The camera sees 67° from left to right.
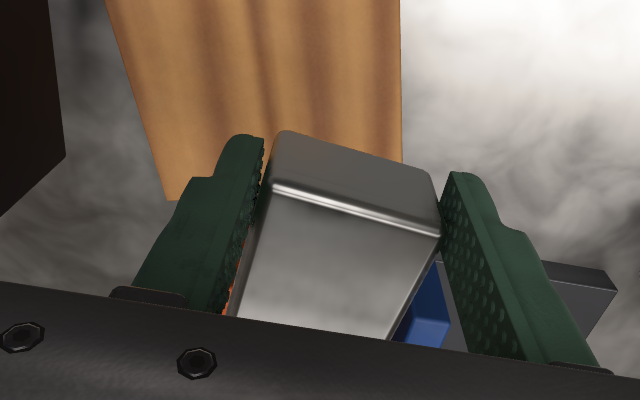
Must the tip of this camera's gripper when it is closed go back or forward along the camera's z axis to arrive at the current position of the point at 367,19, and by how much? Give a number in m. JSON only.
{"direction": "forward", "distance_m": 0.142}

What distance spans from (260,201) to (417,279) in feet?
0.170

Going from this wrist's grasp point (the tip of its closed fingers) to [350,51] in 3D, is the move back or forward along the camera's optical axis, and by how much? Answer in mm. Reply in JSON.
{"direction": "forward", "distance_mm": 153}

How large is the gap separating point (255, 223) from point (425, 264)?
5.0cm

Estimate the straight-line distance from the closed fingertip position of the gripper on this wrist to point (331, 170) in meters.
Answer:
0.012

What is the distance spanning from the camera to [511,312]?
9.6 centimetres

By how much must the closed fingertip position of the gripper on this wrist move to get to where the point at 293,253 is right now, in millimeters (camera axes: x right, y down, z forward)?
(-18, 21, -12)

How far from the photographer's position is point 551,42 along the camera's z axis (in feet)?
1.018

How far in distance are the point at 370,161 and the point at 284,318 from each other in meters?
0.057

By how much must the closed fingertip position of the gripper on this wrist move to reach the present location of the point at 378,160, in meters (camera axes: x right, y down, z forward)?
(0.009, -0.007, 0.006)

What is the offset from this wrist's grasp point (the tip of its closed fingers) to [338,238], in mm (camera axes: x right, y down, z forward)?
(-5, 17, -16)

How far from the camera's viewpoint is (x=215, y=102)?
1.072 feet

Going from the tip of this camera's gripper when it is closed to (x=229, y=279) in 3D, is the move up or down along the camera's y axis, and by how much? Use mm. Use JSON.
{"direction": "down", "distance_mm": 24}

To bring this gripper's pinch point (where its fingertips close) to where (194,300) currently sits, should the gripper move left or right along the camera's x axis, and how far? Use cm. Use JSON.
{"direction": "left", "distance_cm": 3.2}

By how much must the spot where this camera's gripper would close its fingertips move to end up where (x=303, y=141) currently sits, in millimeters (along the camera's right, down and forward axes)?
(-15, -13, 1)

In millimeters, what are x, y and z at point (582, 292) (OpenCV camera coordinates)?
(209, 74, 385)

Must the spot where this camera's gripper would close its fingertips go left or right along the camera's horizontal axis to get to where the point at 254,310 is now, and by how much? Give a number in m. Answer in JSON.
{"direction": "left", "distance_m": 0.031}

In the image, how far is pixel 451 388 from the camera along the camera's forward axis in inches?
2.42

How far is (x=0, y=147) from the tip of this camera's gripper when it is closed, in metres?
0.178

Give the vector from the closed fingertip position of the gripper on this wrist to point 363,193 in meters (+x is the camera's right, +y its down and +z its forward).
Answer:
(0.002, 0.004, -0.015)
